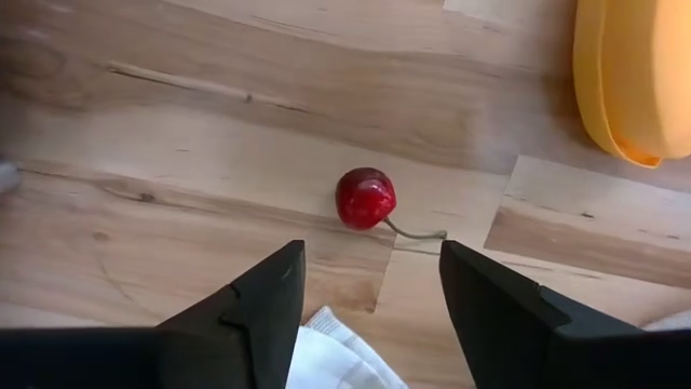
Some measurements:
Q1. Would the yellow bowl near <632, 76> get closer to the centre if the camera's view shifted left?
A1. no

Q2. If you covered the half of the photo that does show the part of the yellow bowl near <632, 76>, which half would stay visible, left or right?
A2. left

